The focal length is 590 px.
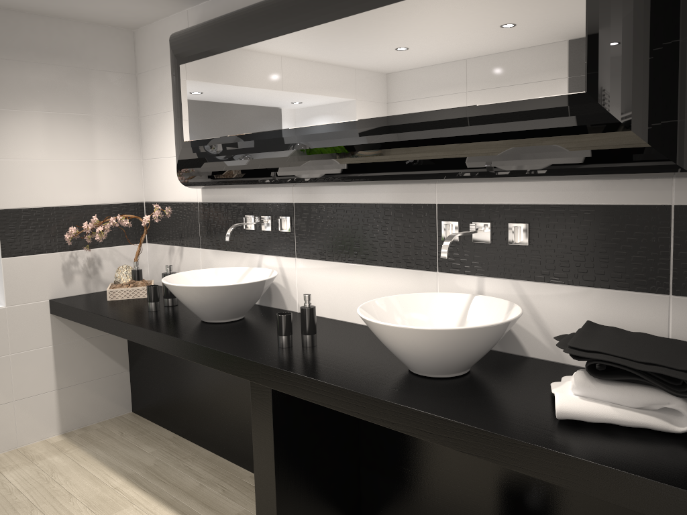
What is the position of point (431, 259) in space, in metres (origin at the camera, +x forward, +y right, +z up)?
(2.43, 0.36, -0.09)

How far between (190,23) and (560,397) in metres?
2.90

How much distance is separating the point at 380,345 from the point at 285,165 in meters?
0.90

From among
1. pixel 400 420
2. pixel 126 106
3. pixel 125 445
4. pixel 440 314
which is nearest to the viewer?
pixel 400 420

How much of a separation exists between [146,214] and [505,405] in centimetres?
297

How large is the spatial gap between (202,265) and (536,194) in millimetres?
2166

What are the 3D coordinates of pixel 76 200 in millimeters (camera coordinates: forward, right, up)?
(3671, -1650, 229)

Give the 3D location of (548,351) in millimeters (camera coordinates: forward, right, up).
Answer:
(2115, 729, -402)

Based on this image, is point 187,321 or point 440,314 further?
point 187,321

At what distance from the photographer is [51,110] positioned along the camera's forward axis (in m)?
3.54

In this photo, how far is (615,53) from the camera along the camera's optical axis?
1.64 m

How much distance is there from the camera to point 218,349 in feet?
7.87

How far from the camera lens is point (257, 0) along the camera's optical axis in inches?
119

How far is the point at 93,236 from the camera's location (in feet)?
12.3

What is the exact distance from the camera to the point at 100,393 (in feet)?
12.6

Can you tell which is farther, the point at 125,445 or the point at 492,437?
the point at 125,445

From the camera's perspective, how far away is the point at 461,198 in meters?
2.31

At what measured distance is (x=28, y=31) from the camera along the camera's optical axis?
3.43 m

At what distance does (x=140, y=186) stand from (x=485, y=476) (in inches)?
114

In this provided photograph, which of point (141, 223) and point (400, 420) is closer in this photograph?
point (400, 420)

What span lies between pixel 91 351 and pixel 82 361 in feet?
0.25

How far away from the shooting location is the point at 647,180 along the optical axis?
1.84 m

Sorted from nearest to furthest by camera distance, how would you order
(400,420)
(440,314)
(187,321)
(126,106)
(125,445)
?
(400,420), (440,314), (187,321), (125,445), (126,106)
